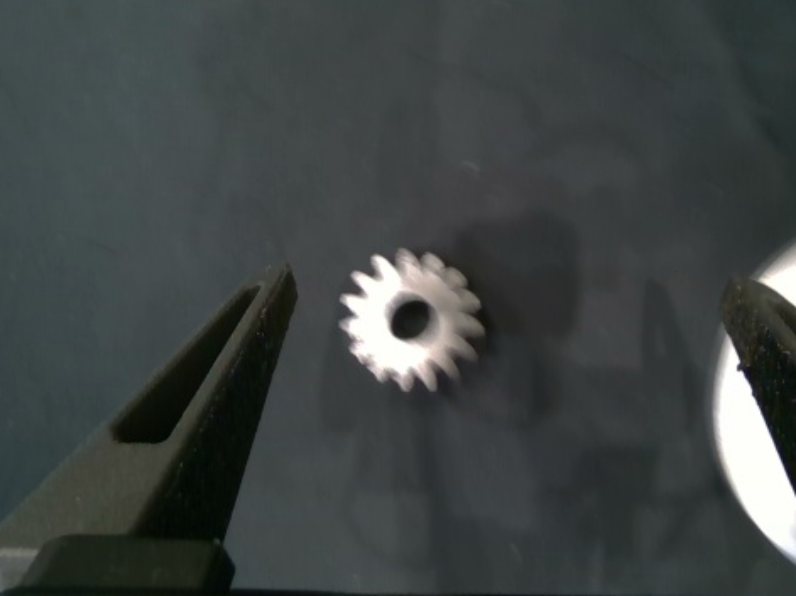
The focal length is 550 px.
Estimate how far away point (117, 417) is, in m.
0.079
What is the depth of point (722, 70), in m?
0.184
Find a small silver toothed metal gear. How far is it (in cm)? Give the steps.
Location: (416, 284)
Edge pixels: (365, 364), (457, 272)
Span in the image = √((457 - 365)² + (364 - 272)²) = 130 px
True span ≈ 4.3 cm
Distance from the camera = focal length · true span / span in the image = 550 · 4.3 / 130 = 18.2 cm
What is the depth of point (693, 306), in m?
0.192
